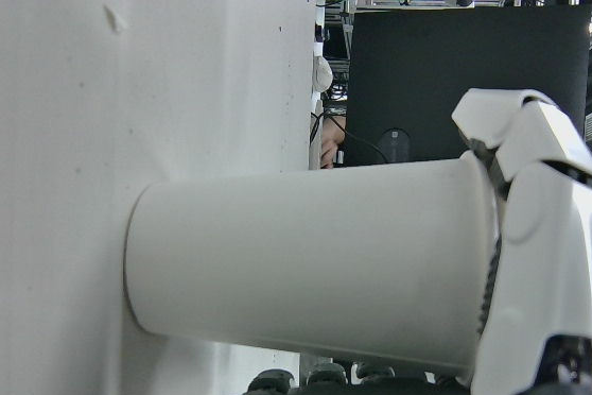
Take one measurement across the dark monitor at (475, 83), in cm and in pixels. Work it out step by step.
Real size ≈ 31.1 cm
Edge pixels: (349, 86), (586, 81)
Apparent size = √((586 − 349)² + (86 − 81)²) = 237 px
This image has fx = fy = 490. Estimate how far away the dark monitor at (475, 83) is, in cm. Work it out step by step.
Depth = focal length × real size ÷ apparent size = 490 × 31.1 ÷ 237 = 64.3 cm
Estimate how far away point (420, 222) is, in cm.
11.8
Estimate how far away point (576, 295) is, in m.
0.078
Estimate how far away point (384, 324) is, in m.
0.121
